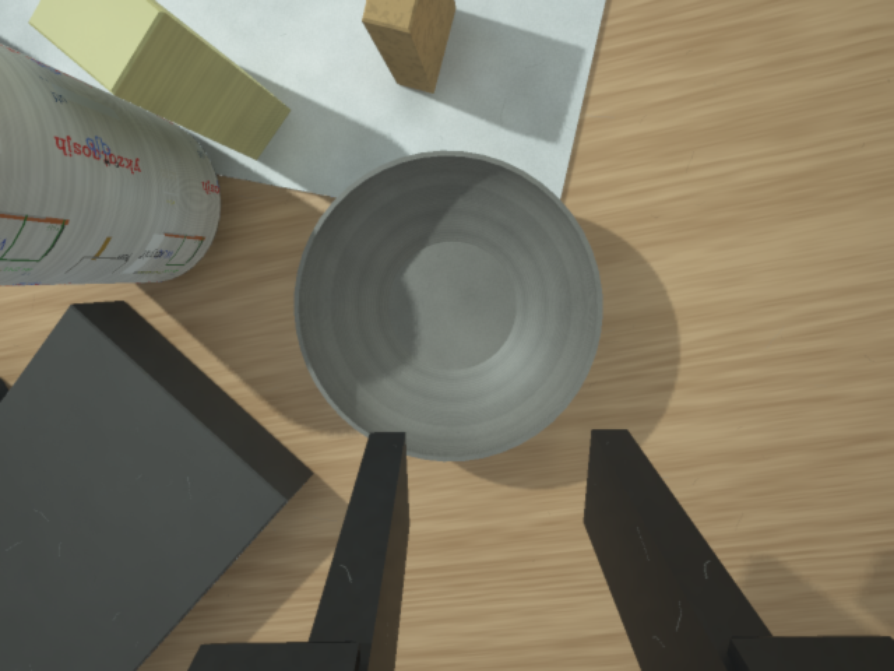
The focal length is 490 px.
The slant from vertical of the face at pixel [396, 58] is 0°.
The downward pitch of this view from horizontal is 80°.
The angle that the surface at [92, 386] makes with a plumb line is 90°.
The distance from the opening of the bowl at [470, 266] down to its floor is 3.1 cm.
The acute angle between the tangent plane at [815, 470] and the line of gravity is 90°.
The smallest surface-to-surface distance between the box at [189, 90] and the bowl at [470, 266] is 5.1 cm.
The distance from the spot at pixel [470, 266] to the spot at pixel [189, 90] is 11.7 cm.
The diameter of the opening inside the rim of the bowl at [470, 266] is 11.2 cm.
